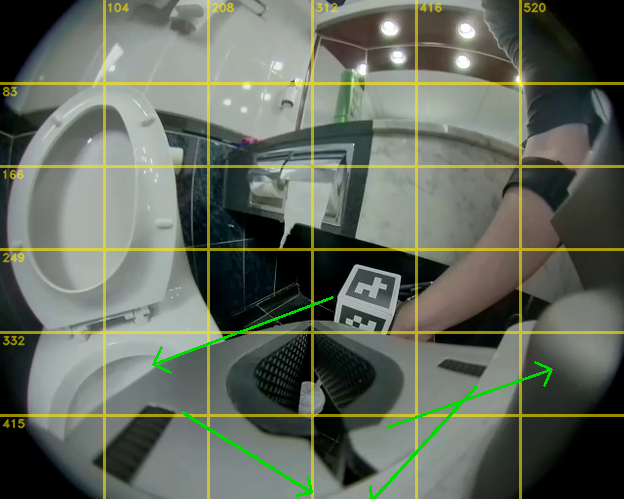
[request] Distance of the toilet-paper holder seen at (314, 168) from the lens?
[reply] 29.1 centimetres
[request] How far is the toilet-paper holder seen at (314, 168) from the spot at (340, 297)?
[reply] 26.3 centimetres
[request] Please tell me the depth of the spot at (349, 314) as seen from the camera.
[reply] 15.7 centimetres
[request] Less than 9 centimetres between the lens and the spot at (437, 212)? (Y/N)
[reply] N
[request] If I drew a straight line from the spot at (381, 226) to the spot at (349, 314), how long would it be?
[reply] 16.1 centimetres
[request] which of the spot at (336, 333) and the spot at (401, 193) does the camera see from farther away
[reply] The spot at (401, 193)
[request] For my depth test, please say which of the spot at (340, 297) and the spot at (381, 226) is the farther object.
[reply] The spot at (381, 226)
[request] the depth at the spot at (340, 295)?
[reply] 16.1 centimetres
